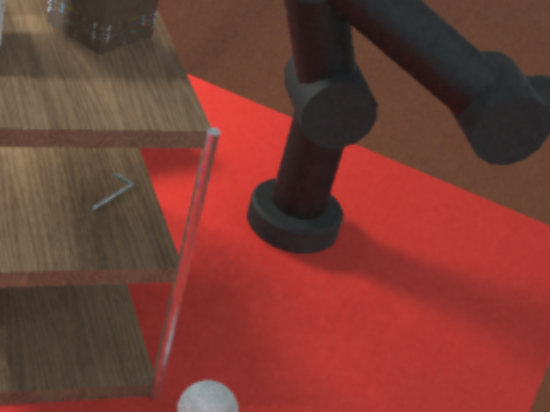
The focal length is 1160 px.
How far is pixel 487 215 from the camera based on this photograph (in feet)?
4.896

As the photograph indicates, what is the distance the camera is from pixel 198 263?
128.4 cm

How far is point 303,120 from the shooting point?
4.044 feet

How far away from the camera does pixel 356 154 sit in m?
1.544

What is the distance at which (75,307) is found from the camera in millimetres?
1156

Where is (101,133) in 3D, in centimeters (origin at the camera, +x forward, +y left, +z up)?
(90.1, 13.6, 5.7)

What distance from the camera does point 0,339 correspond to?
1.095 meters

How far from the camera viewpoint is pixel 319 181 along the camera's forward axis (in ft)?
4.283

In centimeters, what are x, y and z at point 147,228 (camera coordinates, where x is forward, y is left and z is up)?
(104.8, 11.6, -2.1)

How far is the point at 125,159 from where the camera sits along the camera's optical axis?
113.0 centimetres

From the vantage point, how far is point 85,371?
1.087 m
